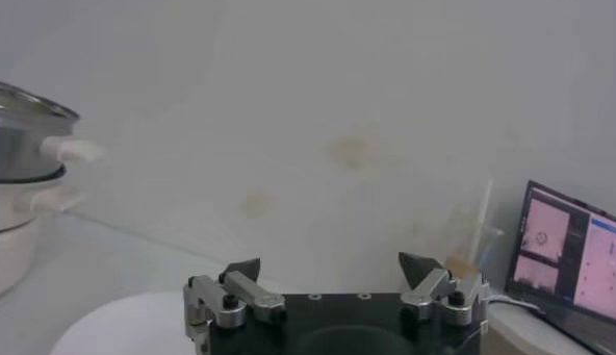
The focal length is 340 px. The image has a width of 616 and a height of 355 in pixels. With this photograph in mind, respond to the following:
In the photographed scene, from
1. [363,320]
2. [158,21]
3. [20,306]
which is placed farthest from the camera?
[158,21]

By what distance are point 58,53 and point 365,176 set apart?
0.658 m

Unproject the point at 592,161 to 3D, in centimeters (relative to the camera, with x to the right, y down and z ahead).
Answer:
(68.0, -3.7, 79.6)

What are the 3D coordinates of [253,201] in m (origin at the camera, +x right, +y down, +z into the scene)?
(-0.115, 0.051, 0.726)

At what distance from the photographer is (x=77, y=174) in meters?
0.684

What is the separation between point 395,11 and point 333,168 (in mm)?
347

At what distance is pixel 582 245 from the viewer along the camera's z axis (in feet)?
2.450

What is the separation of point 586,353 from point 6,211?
768 millimetres

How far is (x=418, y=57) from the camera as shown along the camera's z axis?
721 mm

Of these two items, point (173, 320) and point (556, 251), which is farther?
point (556, 251)

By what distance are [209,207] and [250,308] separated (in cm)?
59.0

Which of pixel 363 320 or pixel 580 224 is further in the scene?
pixel 580 224

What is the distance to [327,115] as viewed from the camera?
2.356ft

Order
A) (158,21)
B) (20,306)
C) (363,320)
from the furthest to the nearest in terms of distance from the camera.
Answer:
(158,21)
(20,306)
(363,320)

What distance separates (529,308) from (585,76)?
1.815 feet

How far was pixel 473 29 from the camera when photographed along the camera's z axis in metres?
0.729

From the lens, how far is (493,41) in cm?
73.6

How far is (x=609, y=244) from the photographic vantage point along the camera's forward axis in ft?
2.521

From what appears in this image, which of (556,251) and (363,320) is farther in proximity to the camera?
(556,251)

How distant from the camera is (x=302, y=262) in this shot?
744mm

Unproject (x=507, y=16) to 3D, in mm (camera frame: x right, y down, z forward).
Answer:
(434, -351, 735)

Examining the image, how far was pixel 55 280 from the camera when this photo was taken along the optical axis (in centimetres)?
46.5

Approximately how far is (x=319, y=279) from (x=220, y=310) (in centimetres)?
63.4
